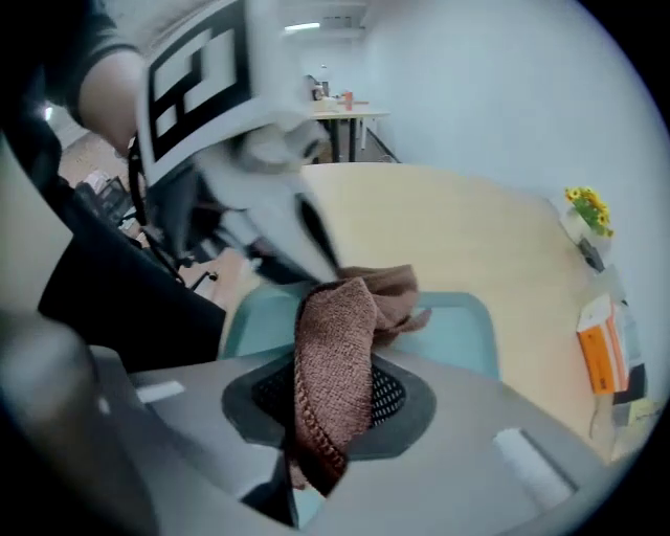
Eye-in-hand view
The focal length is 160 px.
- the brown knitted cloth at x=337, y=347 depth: 8.1 cm
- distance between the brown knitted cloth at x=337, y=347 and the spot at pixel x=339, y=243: 12.3 cm
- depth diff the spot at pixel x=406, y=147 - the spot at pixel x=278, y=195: 144.1 cm
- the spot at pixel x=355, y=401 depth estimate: 6.7 cm
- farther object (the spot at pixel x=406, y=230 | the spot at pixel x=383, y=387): the spot at pixel x=406, y=230
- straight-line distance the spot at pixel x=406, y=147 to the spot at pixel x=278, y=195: 216.3 cm
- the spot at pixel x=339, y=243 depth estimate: 18.2 cm
